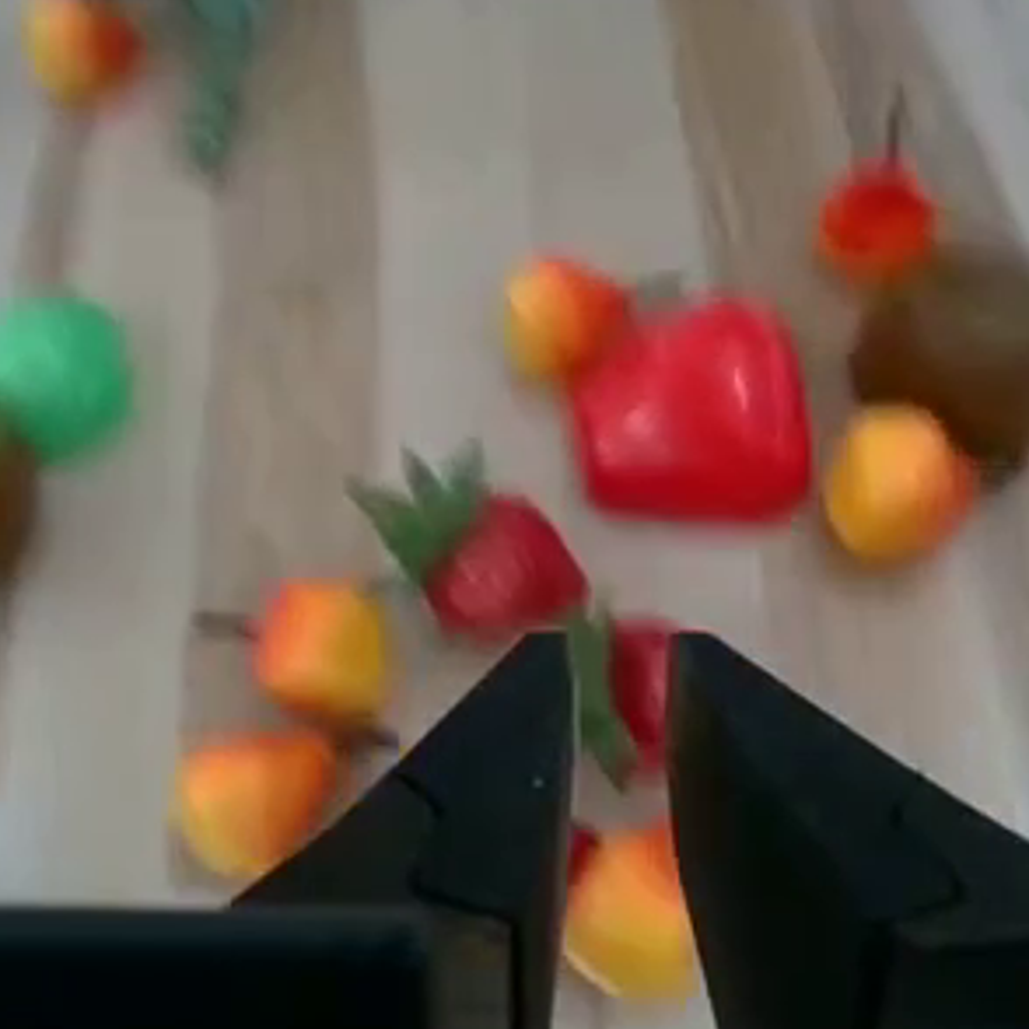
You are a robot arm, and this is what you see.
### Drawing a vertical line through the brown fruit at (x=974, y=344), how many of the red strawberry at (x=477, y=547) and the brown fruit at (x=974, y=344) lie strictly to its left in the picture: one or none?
One.

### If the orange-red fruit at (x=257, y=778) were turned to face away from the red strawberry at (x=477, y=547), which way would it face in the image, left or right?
Left.

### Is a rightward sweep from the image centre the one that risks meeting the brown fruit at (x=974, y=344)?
Yes.

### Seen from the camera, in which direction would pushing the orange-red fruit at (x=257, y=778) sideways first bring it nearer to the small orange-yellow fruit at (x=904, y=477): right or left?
Right.

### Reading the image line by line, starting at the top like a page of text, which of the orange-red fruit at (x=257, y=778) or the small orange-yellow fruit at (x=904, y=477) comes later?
The orange-red fruit.

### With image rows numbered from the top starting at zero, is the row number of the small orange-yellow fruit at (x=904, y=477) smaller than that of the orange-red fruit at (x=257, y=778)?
Yes.

